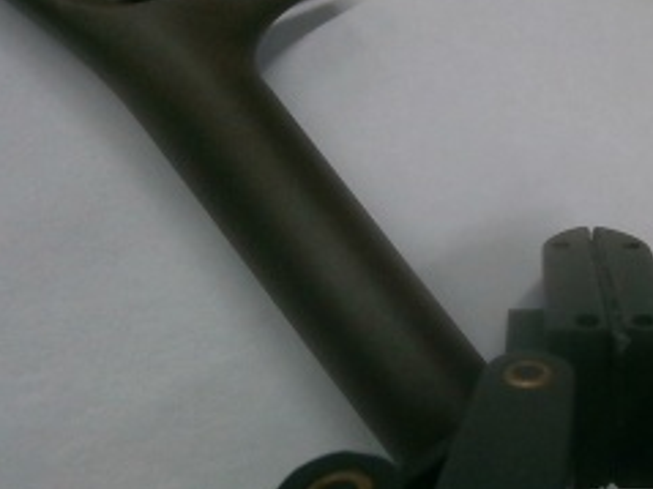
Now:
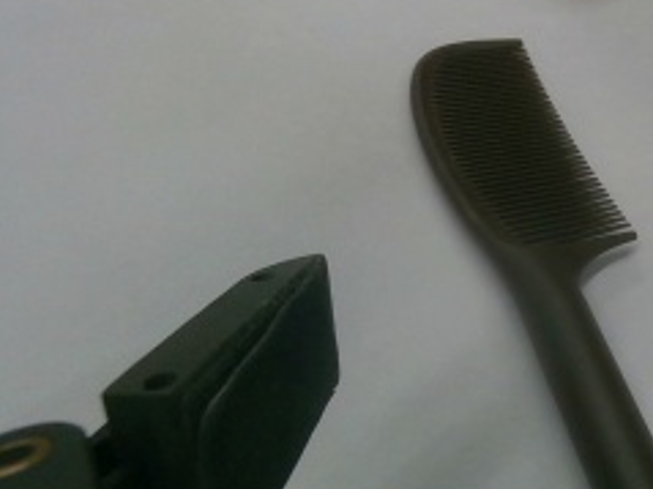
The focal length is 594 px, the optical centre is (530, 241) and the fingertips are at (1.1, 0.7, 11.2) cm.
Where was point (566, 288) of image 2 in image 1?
[232, 74]
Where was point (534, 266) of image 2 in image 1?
[158, 41]
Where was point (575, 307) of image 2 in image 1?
[253, 104]
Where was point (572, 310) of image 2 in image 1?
[248, 108]
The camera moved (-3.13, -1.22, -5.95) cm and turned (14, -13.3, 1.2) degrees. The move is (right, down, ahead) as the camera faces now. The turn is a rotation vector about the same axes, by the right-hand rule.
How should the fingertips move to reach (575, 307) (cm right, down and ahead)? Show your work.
Same point in image 1: (253, 104)
Lens distortion: small
With the camera's turn undone = (253, 104) rotated by (-14, 13.3, -1.2) degrees = (411, 260)
Disparity in x = 411 - 575 = -164 px
Pixels from centre = 411 - 530 = -119 px
Depth = (focal length * move right - pixels from centre * move ahead) / disparity = (594 * (-3.13) - (-119) * (-5.95)) / (-164) = (-1859.22 - 708.05) / (-164) = -2567.27 / (-164) = 15.7 cm
Right of the camera = (x - centre x) * depth / focal length = (575 - 530) * 15.7 / 594 = 1.2 cm
Down from the camera = (y - centre y) * depth / focal length = (307 - 241) * 15.7 / 594 = 1.7 cm
Offset = (right, down, depth) - fingertips = (1.2, 1.7, 15.7) - (1.1, 0.7, 11.2) = (0.1, 1.0, 4.5) cm
Between the fingers? no
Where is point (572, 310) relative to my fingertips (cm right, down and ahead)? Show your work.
Same point in image 1: (248, 108)
Lens distortion: small
With the camera's turn undone = (248, 108) rotated by (-14, 13.3, -1.2) degrees = (406, 264)
Disparity in x = 406 - 572 = -166 px
Pixels from centre = 406 - 530 = -124 px
Depth = (focal length * move right - pixels from centre * move ahead) / disparity = (594 * (-3.13) - (-124) * (-5.95)) / (-166) = (-1859.22 - 737.8) / (-166) = -2597.02 / (-166) = 15.6 cm
Right of the camera = (x - centre x) * depth / focal length = (572 - 530) * 15.6 / 594 = 1.1 cm
Down from the camera = (y - centre y) * depth / focal length = (310 - 241) * 15.6 / 594 = 1.8 cm
Offset = (right, down, depth) - fingertips = (1.1, 1.8, 15.6) - (1.1, 0.7, 11.2) = (0.0, 1.1, 4.4) cm
Between the fingers? no
